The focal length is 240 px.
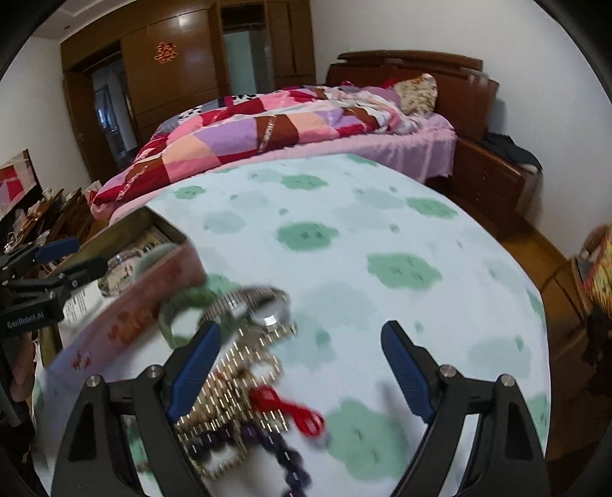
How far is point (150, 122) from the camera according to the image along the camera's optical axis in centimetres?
223.1

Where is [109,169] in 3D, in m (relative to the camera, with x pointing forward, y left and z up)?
(2.566, 2.968, 1.427)

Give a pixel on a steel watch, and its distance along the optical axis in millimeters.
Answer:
(263, 306), 183 millimeters

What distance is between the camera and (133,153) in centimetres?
329.6

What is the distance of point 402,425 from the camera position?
109 millimetres

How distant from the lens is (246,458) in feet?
0.34

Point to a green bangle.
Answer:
[179, 317]

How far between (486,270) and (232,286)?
0.25 meters

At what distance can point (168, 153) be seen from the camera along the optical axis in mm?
763

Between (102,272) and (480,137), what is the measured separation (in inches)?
67.63

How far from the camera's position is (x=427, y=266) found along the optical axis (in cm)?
19.8

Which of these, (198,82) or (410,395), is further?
(198,82)

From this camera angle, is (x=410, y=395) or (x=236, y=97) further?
(x=236, y=97)

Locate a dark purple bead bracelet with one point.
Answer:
(283,451)

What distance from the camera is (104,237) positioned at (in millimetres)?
225

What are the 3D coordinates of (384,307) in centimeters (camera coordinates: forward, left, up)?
(17.7, -6.9, -3.7)

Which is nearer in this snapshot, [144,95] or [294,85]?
[144,95]

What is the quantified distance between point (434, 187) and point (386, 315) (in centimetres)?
150.9

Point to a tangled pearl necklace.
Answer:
[237, 367]

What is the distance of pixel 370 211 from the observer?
0.27 m

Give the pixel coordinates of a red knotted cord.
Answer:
[294,409]

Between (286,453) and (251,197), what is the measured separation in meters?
0.30
